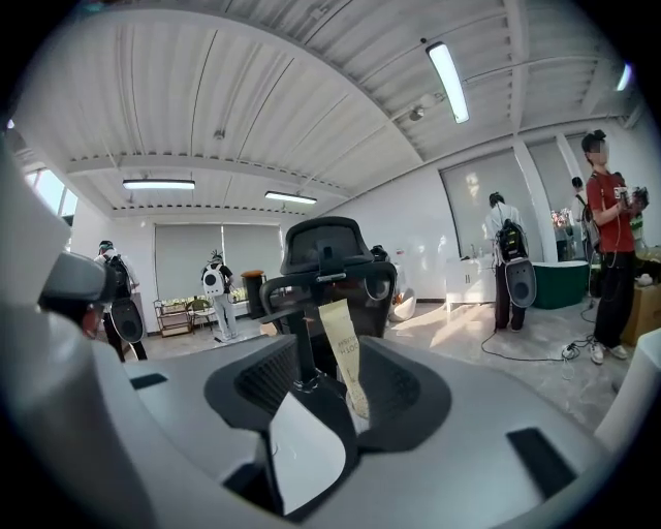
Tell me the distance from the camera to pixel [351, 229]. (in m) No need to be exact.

0.6 m

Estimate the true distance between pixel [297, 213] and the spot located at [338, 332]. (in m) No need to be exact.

4.7 m

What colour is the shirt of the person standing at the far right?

Red.

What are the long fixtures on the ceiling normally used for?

They are used to light up the room.

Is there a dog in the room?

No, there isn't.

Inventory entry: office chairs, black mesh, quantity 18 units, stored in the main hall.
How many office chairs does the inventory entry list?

The inventory entry lists 18 units.

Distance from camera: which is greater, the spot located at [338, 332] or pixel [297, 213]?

Pixel [297, 213]

